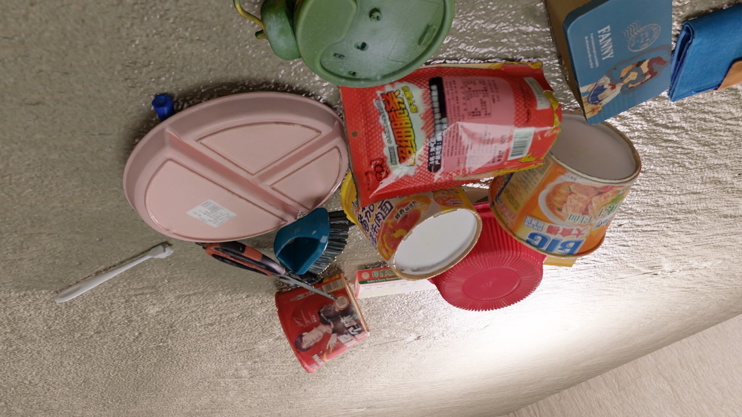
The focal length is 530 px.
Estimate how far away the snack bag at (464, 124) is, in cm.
51.5
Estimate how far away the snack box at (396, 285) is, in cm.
87.6
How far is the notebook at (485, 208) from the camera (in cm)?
73.4
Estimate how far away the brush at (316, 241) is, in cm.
63.4
